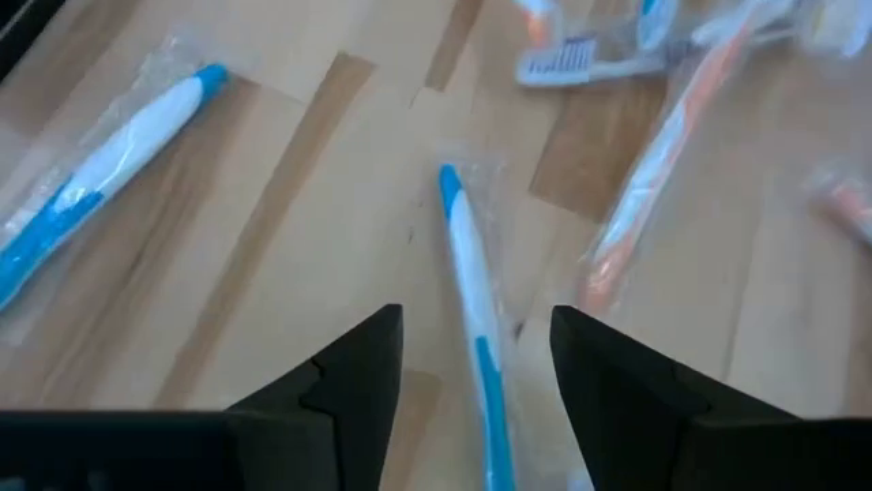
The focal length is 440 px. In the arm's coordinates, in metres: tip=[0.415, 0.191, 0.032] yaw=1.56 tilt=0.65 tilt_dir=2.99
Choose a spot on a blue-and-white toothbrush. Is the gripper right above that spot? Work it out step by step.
Blue-and-white toothbrush: at (134, 143)
Where the gripper would land: (454, 336)
Error right in the image ≈ -0.108 m
Error up in the image ≈ 0.060 m
Image right, in the arm's axes = (cos(yaw), sin(yaw)) = (cos(1.56), sin(1.56)) = (0.011, 1.000)
Image up, in the arm's axes = (-sin(yaw), cos(yaw)) = (-1.000, 0.011)
Move = error right * image right + error up * image up = -0.108 * (0.011, 1.000) + 0.060 * (-1.000, 0.011) = (-0.061, -0.107) m
Goal = tip + move = (0.415, 0.191) + (-0.061, -0.107) = (0.354, 0.084) m
Distance to move = sqrt((-0.061)^2 + (-0.107)^2) = 0.123 m
Lined up (within 0.02 m)? 0.123 >= 0.02, so no
